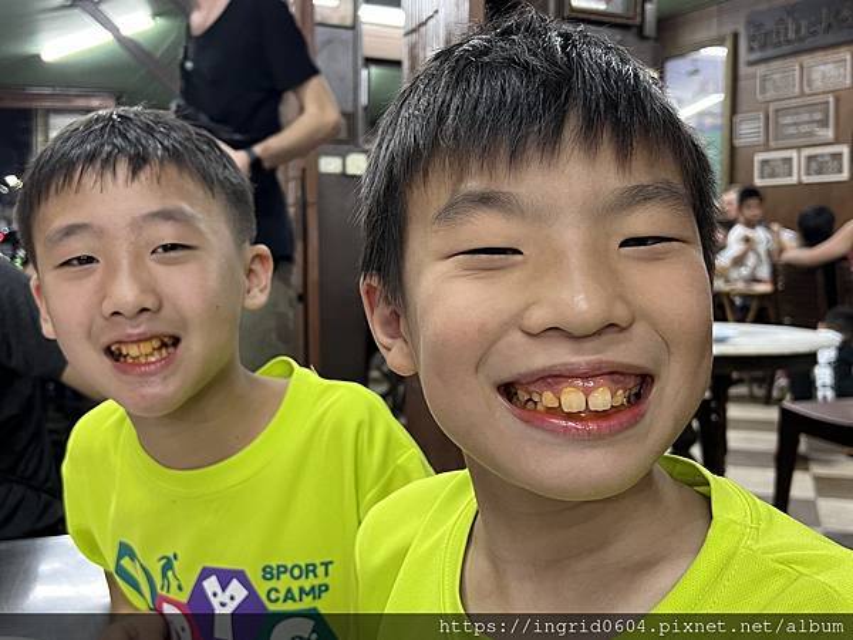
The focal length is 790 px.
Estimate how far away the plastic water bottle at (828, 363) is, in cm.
330.0
